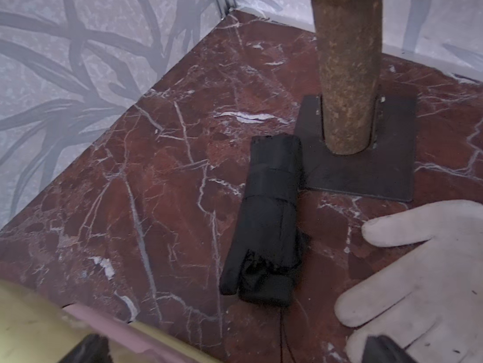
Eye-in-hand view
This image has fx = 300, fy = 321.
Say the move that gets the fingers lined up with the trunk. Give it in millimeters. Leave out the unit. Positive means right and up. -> 94, 57
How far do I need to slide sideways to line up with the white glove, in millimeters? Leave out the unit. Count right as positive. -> 209
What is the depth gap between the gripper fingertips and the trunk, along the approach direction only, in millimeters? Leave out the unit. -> 204
